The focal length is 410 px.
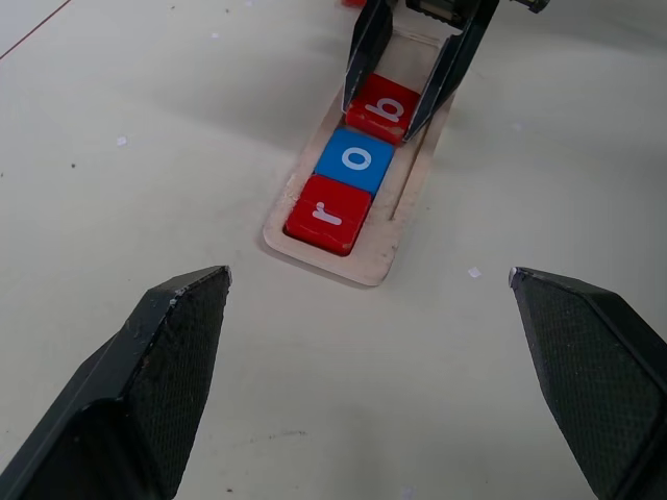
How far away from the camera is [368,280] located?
178 mm

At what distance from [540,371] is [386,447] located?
0.261 ft

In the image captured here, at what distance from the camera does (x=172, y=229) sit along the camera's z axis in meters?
0.18

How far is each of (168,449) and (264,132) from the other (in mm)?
173

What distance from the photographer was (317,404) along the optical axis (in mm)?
155

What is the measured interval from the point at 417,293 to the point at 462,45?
117 mm

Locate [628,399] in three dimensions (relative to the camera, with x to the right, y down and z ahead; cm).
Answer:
(4.6, 2.3, 6.3)

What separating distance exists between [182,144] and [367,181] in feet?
0.31

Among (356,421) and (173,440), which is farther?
(356,421)

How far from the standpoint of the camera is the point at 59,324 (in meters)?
0.16

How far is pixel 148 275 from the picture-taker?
0.17m

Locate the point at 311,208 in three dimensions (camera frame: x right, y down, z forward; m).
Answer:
(-0.010, -0.019, 0.184)

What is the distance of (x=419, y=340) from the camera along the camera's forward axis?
0.553 ft

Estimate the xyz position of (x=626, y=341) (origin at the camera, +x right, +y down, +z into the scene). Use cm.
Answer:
(4.6, 1.4, 6.4)

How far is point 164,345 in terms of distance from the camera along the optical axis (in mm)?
67

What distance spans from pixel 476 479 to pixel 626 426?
92 mm

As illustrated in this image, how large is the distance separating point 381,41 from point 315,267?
12.6cm

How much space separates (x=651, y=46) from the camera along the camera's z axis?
25.9 centimetres

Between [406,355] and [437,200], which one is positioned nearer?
[406,355]

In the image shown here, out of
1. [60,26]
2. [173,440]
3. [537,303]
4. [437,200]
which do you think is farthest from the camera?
[60,26]

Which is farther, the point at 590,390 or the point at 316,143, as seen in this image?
the point at 316,143

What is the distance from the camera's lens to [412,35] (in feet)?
0.81

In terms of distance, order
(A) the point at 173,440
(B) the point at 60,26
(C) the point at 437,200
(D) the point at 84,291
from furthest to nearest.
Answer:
(B) the point at 60,26, (C) the point at 437,200, (D) the point at 84,291, (A) the point at 173,440
